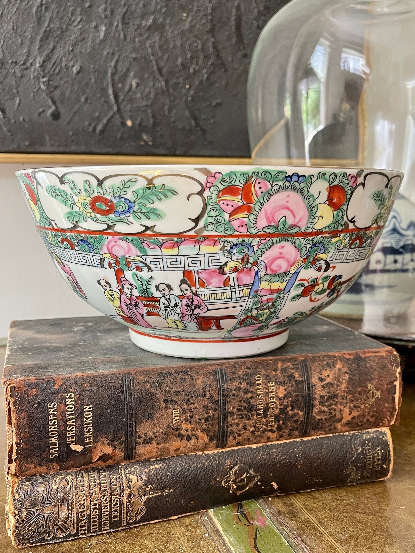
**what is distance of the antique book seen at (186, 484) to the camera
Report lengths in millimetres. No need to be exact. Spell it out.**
Four hundred eighty-one millimetres

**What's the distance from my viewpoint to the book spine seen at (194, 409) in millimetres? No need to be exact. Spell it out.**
Four hundred ninety millimetres

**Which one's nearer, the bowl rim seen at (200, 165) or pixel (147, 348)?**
The bowl rim seen at (200, 165)

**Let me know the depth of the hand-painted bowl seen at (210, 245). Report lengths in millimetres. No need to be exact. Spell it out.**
Four hundred forty-six millimetres

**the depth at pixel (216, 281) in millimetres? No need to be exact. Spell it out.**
Four hundred fifty-eight millimetres

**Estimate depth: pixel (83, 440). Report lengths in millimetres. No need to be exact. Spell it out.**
Four hundred sixty-six millimetres

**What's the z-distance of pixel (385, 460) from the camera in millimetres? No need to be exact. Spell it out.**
Five hundred twenty-six millimetres

